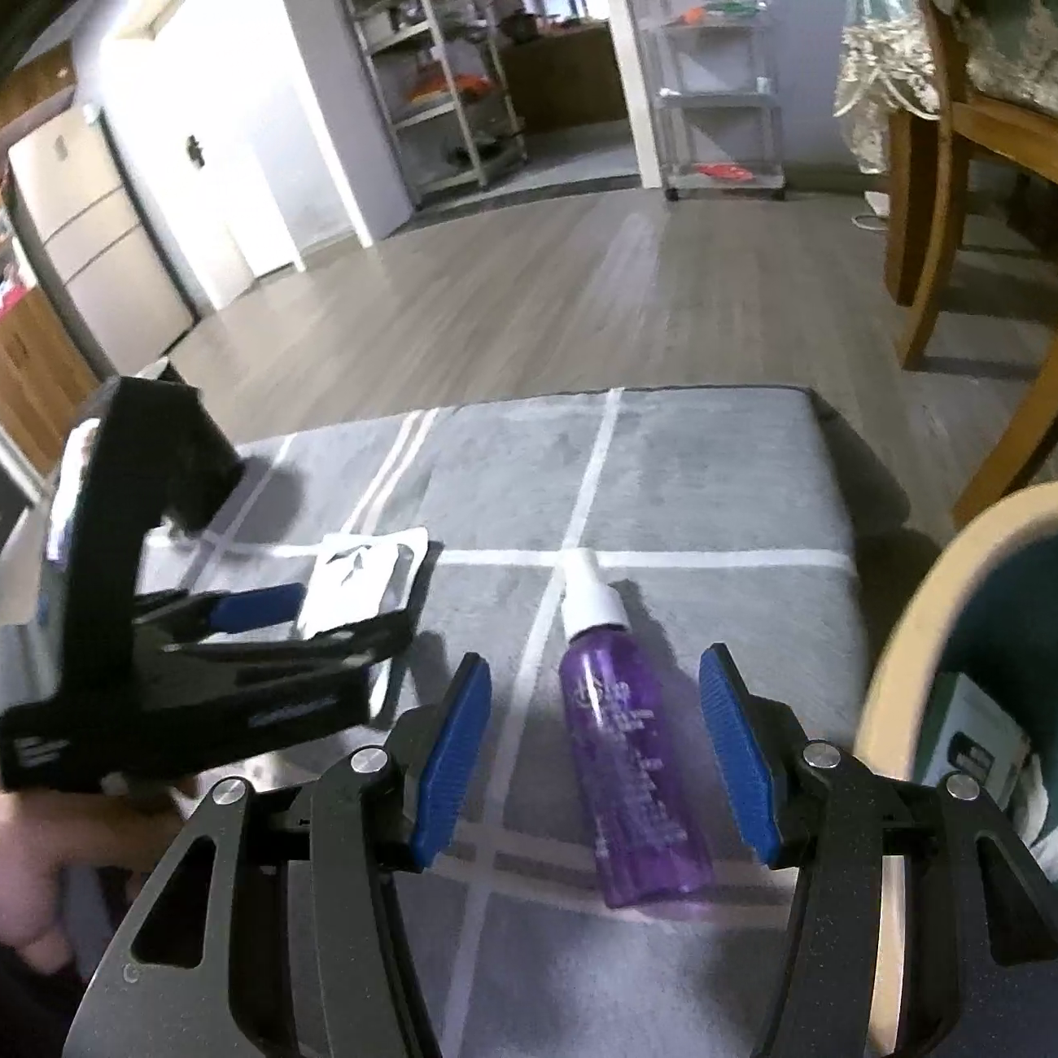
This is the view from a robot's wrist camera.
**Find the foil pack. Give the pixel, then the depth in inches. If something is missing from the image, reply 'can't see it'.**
(361, 583), 9 inches

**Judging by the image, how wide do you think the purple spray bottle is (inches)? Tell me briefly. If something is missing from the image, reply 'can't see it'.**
About 1 inch.

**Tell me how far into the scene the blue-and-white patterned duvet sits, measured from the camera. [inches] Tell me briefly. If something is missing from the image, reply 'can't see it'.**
can't see it

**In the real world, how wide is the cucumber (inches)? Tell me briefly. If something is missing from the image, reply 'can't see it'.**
can't see it

